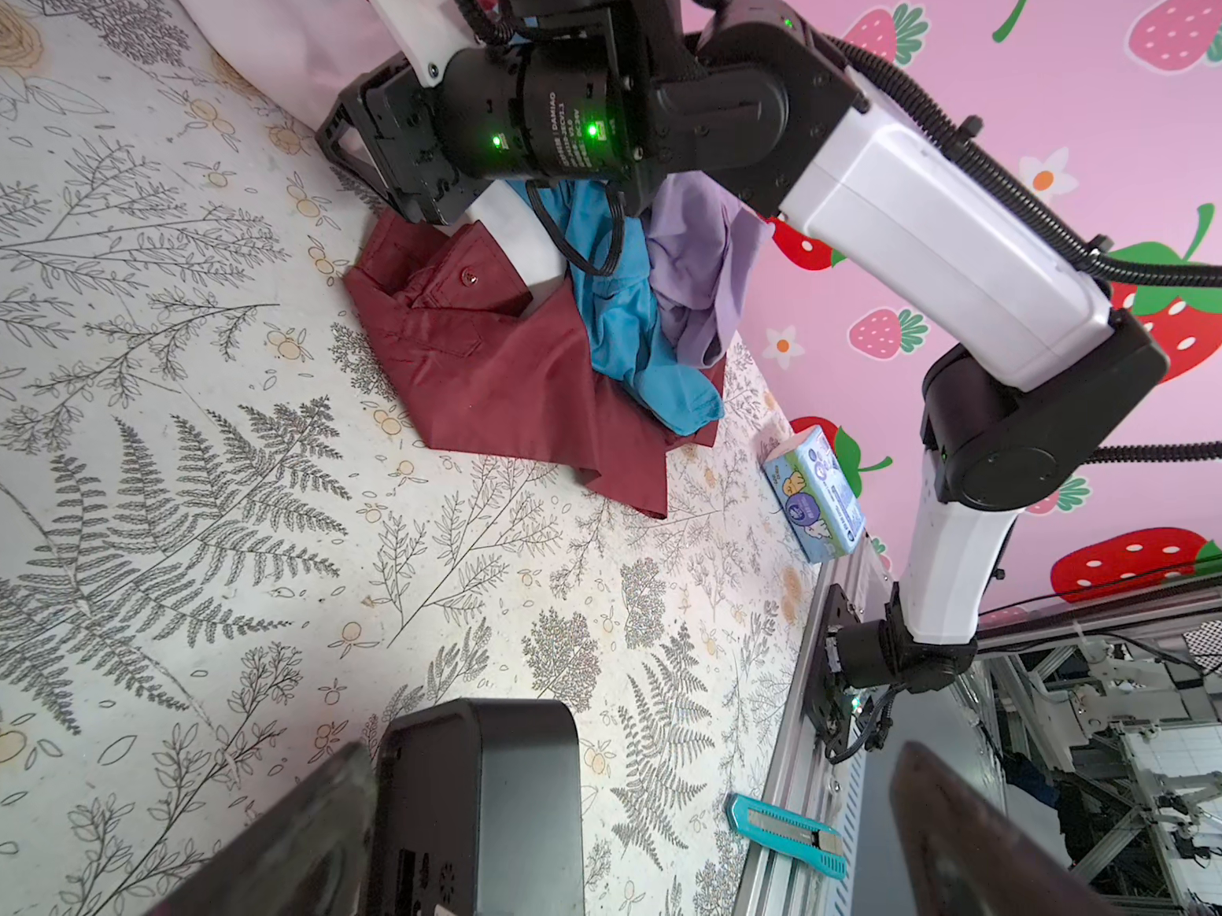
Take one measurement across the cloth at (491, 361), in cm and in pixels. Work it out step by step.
Physical size ~ 26.5 cm
Endpoints: (356, 266), (665, 483)
Size in pixels = sqrt((665 - 356)**2 + (483 - 266)**2) = 378 px
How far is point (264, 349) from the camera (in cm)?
26.5
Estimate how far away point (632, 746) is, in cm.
34.5
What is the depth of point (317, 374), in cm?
27.9
